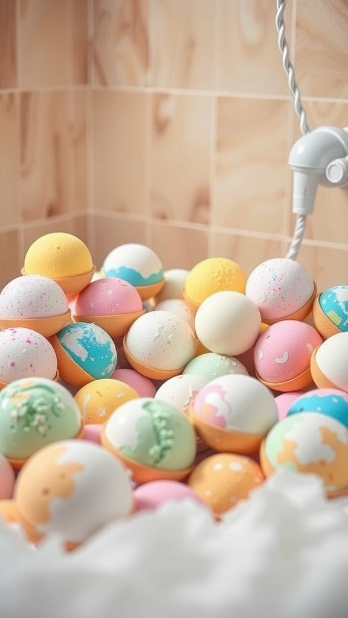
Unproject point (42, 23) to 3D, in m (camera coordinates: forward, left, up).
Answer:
(1.42, 0.23, 0.49)

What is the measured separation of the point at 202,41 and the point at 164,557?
1.02 m

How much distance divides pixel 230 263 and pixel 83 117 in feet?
2.18

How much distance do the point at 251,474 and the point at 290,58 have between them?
2.62ft

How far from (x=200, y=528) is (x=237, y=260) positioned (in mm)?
906

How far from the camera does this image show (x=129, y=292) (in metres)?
0.94

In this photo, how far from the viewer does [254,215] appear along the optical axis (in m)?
1.39

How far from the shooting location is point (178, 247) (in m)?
1.50

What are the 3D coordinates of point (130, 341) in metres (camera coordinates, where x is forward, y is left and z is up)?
(0.91, 0.05, -0.04)

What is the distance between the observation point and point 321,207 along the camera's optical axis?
1.31m

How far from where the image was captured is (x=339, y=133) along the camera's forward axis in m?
1.15

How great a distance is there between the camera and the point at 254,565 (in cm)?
54

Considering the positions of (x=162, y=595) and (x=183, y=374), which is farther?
(x=183, y=374)

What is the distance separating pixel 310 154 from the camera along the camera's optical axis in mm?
1131

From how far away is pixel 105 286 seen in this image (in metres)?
0.94

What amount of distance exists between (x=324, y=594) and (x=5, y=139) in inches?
41.0

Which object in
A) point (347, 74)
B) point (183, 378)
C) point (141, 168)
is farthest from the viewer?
point (141, 168)

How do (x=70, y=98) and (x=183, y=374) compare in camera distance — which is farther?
(x=70, y=98)

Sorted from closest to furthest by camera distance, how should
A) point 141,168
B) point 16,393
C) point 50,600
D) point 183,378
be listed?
1. point 50,600
2. point 16,393
3. point 183,378
4. point 141,168

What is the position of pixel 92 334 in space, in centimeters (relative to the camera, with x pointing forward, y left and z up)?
(88, 9, -3)

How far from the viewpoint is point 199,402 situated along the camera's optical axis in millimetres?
731

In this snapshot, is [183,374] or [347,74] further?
[347,74]

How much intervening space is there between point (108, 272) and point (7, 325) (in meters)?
0.20
